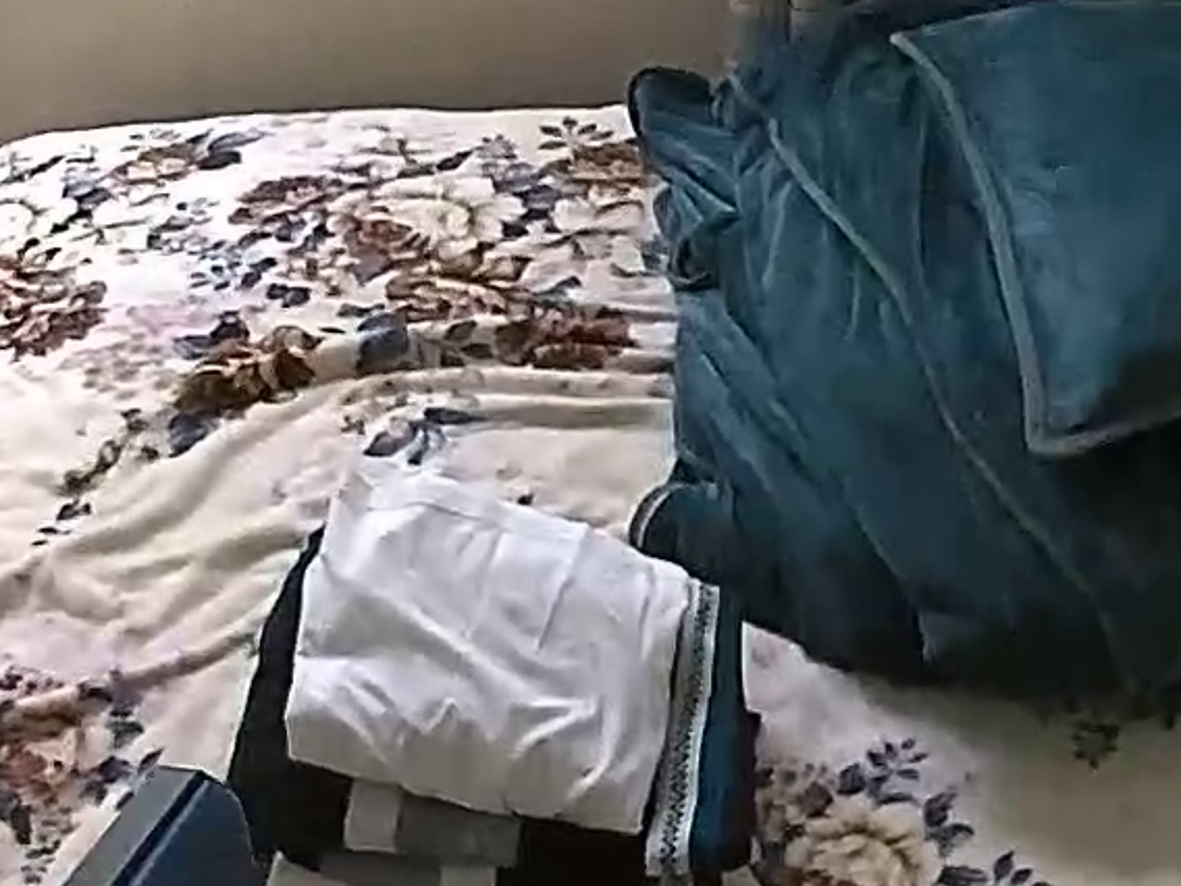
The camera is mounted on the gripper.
> I'm curious how wide the white garment at (491, 656) is. In m, please. Format: JSON
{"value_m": 0.223}
> Which sits closer to the camera, the dark teal garment at (861, 487) or the cloth at (306, 816), in this frame? Format: JSON
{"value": "cloth"}
> Can you measure the dark teal garment at (861, 487) to the cloth at (306, 816) in m? Format: JSON
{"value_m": 0.434}
